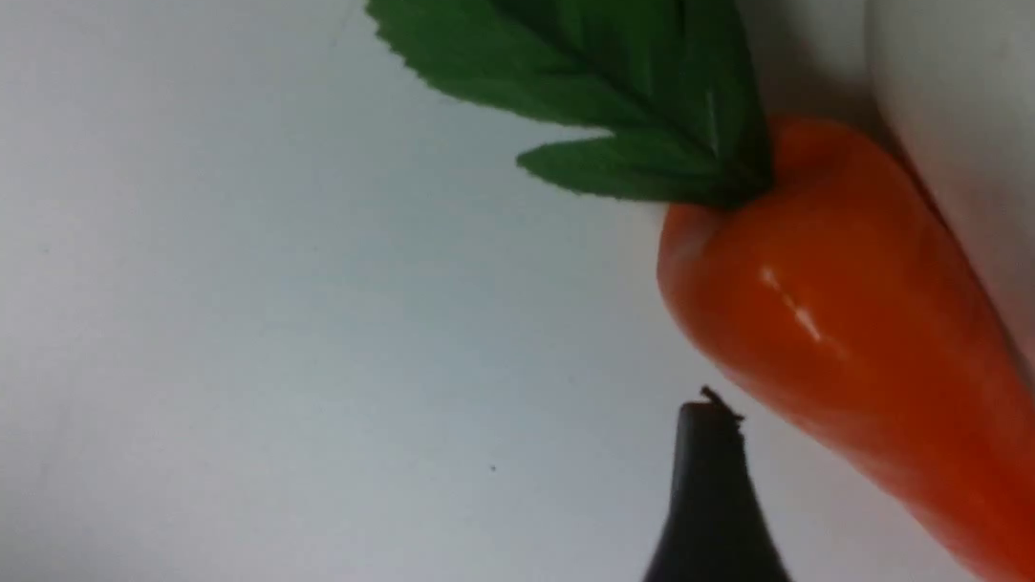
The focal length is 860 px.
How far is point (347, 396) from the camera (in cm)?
16.3
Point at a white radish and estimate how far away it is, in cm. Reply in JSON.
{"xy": [1016, 133], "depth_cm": 12.0}
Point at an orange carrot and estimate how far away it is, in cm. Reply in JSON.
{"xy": [833, 313], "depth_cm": 12.3}
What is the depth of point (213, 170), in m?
0.146
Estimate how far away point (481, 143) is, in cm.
15.2
